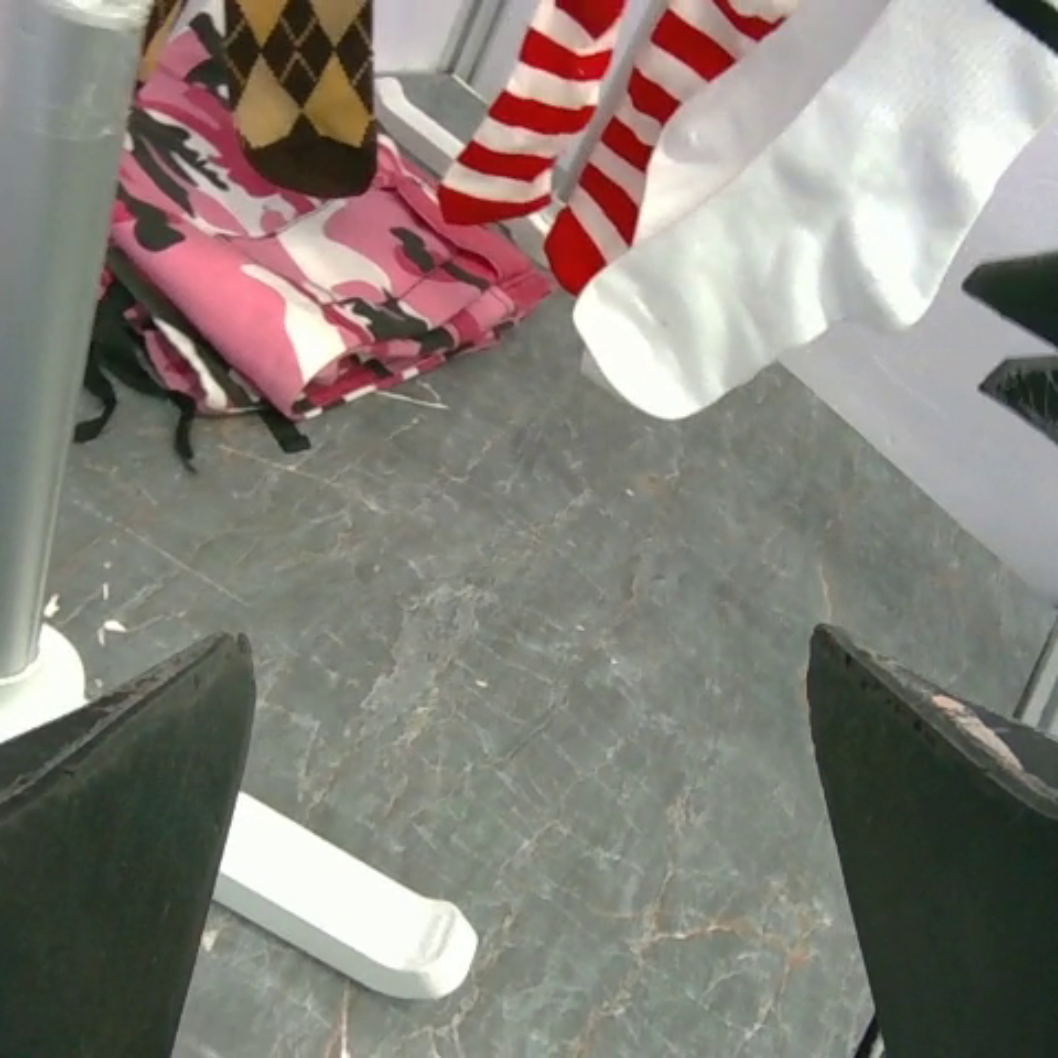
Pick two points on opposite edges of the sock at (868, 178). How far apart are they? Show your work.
Actual span ~ 8.2 cm
Endpoints: (803, 111), (949, 263)
Span in the image = sqrt((949 - 803)**2 + (263 - 111)**2) = 211 px
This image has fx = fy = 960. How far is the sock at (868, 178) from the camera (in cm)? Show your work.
Distance from the camera = focal length * actual span / span in the image = 960 * 8.2 / 211 = 37.3 cm
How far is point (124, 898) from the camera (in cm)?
10.1
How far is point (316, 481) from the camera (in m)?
0.47
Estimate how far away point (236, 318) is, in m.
0.46
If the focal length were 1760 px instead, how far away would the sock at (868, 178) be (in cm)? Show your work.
Distance from the camera = focal length * actual span / span in the image = 1760 * 8.2 / 211 = 68.4 cm
